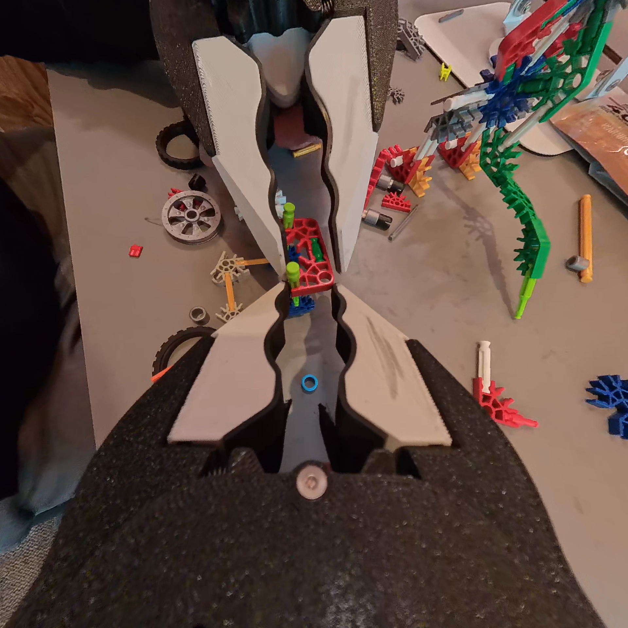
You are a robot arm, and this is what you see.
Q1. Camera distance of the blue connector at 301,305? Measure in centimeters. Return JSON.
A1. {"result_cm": 16.1}

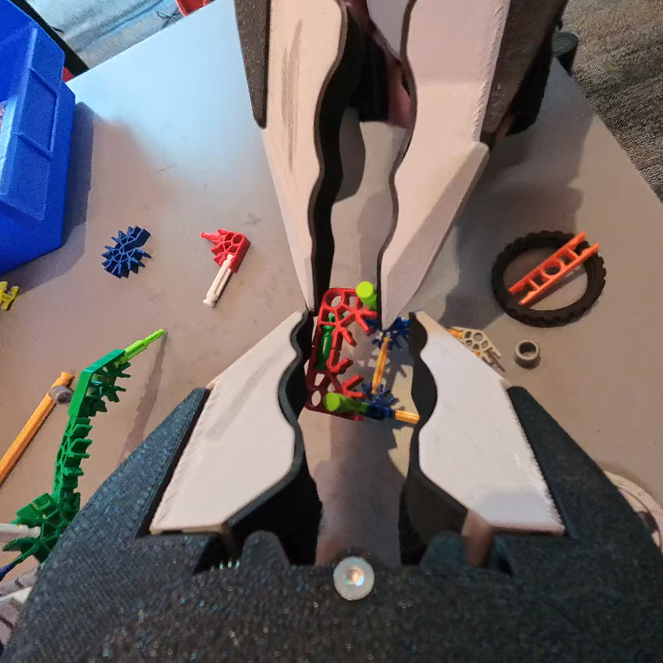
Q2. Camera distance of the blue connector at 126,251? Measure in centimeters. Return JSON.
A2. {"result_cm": 26.0}

